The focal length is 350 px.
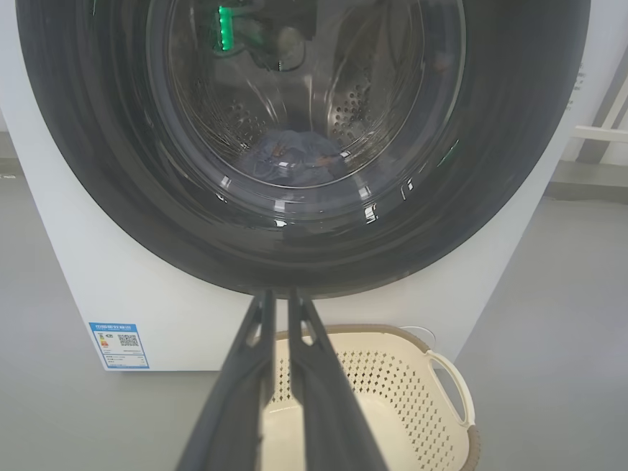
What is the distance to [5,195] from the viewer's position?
3.211ft

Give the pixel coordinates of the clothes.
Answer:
(293, 157)

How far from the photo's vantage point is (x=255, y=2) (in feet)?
0.99

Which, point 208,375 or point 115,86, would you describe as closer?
point 115,86

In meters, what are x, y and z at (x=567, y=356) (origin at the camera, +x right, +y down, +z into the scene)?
(0.474, 0.227, 0.672)

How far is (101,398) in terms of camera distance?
1.653 ft

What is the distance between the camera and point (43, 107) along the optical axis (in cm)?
28.4

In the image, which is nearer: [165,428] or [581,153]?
[165,428]

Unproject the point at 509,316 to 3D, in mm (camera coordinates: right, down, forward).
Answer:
(410, 171, 755)

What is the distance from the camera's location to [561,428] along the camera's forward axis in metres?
0.54

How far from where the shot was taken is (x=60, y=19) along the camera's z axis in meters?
0.25

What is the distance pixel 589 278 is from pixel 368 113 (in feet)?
2.80

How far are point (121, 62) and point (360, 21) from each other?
0.22m

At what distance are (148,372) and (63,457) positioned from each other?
5.99 inches

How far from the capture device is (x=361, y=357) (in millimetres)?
527

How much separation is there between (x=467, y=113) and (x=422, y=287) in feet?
0.77

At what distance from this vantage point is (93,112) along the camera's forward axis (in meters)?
0.30

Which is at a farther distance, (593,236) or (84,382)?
(593,236)
